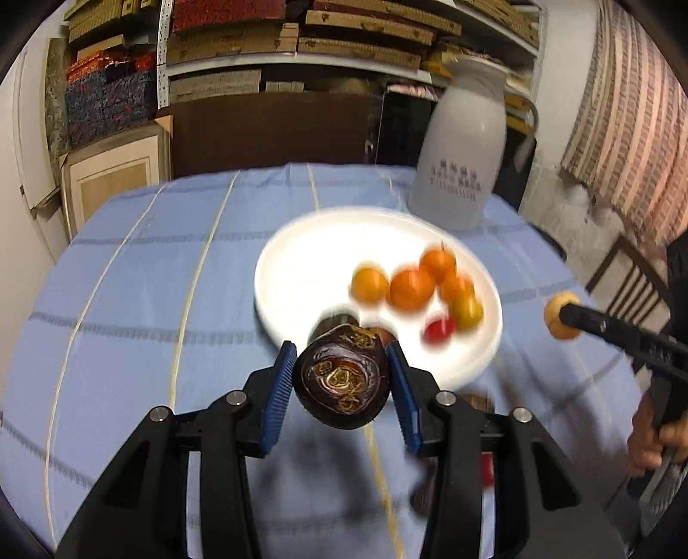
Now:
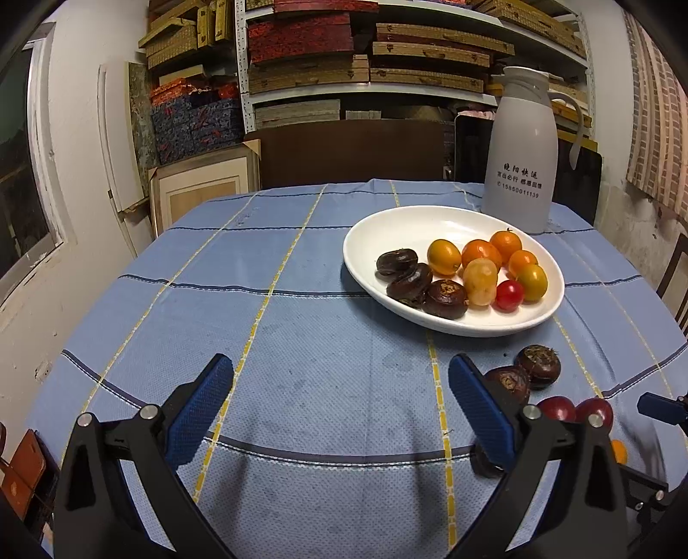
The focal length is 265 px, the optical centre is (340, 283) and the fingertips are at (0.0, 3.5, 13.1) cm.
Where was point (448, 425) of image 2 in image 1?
[386, 481]
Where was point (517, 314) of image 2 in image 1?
[449, 350]
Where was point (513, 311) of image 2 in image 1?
[444, 343]
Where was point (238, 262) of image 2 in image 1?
[143, 292]
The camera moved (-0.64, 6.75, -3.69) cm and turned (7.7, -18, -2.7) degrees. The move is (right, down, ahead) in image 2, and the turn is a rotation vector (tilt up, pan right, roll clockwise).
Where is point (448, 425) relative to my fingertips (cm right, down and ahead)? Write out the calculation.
Match in image 1: (386, 481)
Lens distortion: too large to triangulate
Depth by eye ~ 15.1 cm
Right of the camera ~ 7.4 cm
Down from the camera ~ 9.7 cm
From the fingertips = (right, down, depth) - fingertips = (7.4, 9.7, 15.1) - (0.0, 3.5, 13.1) = (7.4, 6.2, 2.0) cm
Would the fingertips close on that exact spot? no
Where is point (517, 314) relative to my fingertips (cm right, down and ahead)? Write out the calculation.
Match in image 1: (449, 350)
Lens distortion: large, but it has little effect on this depth
With the camera's turn undone = (449, 350) rotated by (-7.7, 18, 2.7) degrees = (570, 418)
Shift in y = 418 - 314 = 104 px
Pixels from centre = 418 - 283 = 135 px
Depth = (focal length * move down - pixels from centre * move ahead) / shift = (265 * 6.75 - 135 * (-3.69)) / 104 = (1788.75 - (-498.15)) / 104 = 2286.9 / 104 = 22.0 cm
Right of the camera ~ 17.7 cm
Down from the camera ~ 3.1 cm
From the fingertips = (right, down, depth) - fingertips = (17.7, 3.1, 22.0) - (0.0, 3.5, 13.1) = (17.7, -0.4, 8.9) cm
Would the fingertips close on that exact spot? no
